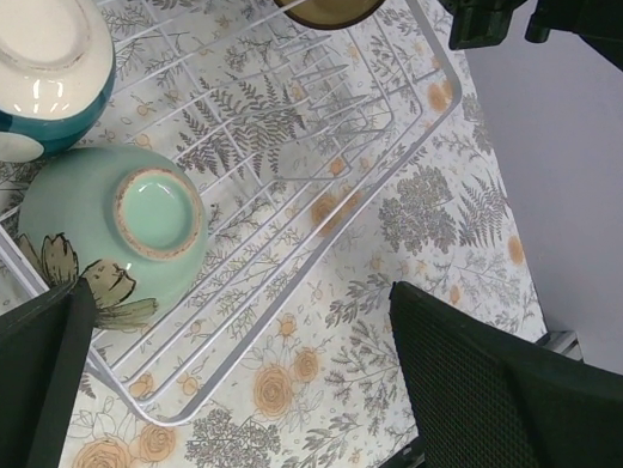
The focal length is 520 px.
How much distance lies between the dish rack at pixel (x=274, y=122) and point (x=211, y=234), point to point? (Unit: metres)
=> 0.133m
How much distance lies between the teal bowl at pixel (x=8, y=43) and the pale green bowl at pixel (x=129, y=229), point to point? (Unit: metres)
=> 0.109m
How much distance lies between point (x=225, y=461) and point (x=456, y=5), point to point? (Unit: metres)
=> 0.330m
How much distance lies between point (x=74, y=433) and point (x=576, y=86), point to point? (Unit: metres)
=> 0.744m
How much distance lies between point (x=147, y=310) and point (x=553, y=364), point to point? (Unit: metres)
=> 0.235m
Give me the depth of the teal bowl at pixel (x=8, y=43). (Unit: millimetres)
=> 230mm
